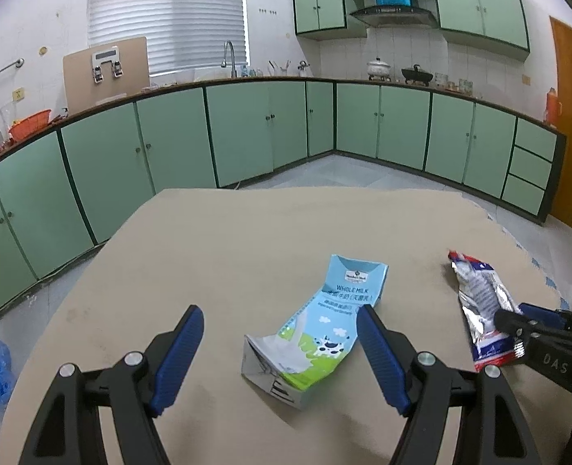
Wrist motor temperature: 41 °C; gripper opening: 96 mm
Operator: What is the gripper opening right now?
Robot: 96 mm
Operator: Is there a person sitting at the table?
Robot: No, nobody is sitting there.
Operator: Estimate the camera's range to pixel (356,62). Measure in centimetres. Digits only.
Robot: 228.8
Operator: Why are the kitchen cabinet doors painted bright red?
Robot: They aren't red; they're pale green.
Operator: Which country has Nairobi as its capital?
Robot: Kenya
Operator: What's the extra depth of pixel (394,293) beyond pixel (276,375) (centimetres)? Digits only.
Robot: 8.2
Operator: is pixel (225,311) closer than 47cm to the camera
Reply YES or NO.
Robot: YES
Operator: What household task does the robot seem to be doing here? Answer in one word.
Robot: Cleaning
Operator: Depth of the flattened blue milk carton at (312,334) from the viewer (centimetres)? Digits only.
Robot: 15.4
